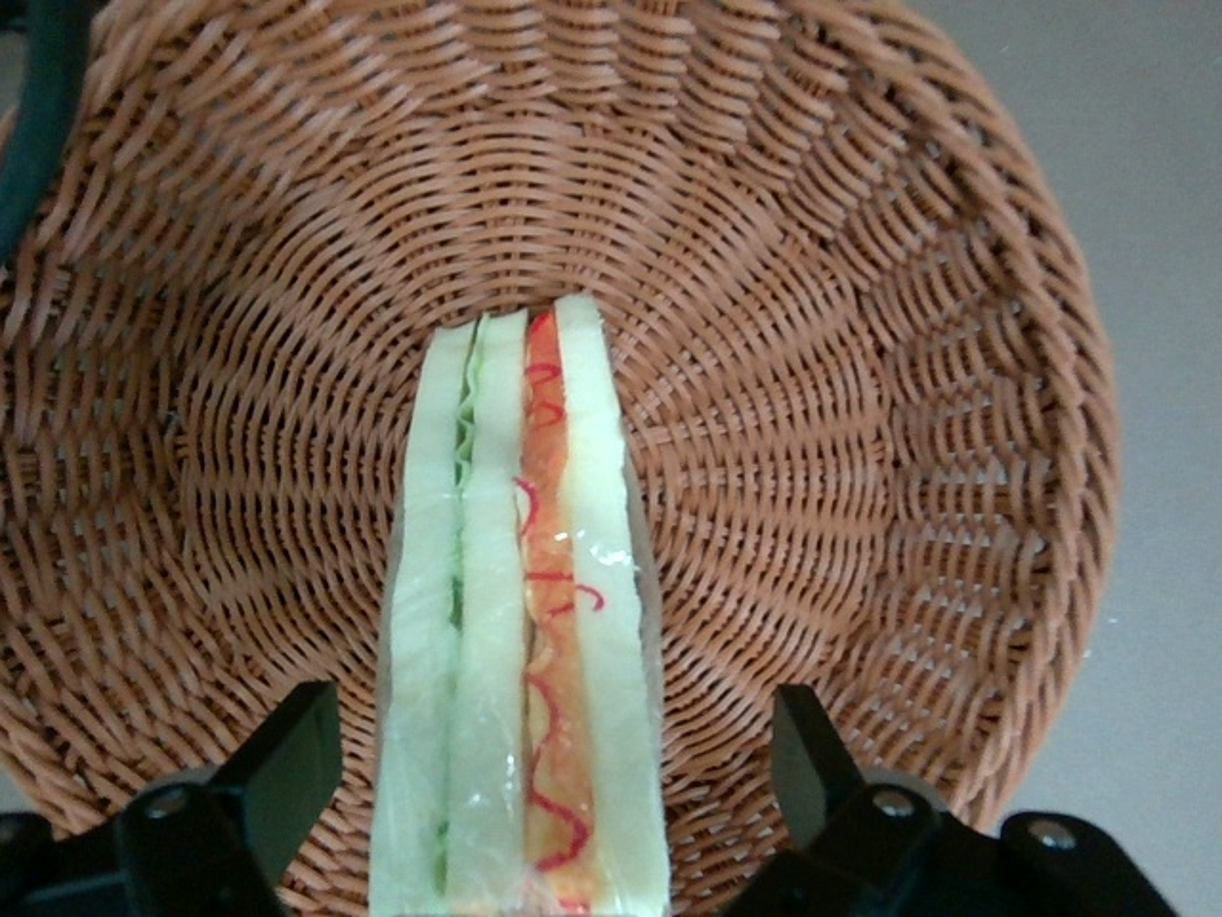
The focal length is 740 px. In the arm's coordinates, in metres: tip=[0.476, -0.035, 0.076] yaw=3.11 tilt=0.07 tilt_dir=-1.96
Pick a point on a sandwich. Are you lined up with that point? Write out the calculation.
Sandwich: pixel (520, 629)
Spot straight below the gripper: (561, 705)
Gap right in the picture ~ -0.007 m
Gap up in the picture ~ 0.024 m
Picture right, in the arm's axes = (cos(yaw), sin(yaw)) = (cos(3.11), sin(3.11)) = (-1.000, 0.032)
Picture up, in the arm's axes = (-sin(yaw), cos(yaw)) = (-0.032, -1.000)
Move = gap right * picture right + gap up * picture up = -0.007 * (-1.000, 0.032) + 0.024 * (-0.032, -1.000) = (0.006, -0.024) m
New position = tip + move = (0.476, -0.035) + (0.006, -0.024) = (0.482, -0.059) m
Distance to move = sqrt(0.006**2 + (-0.024)**2) = 0.025 m
Lined up (within 0.02 m)? 0.025 >= 0.02, so no
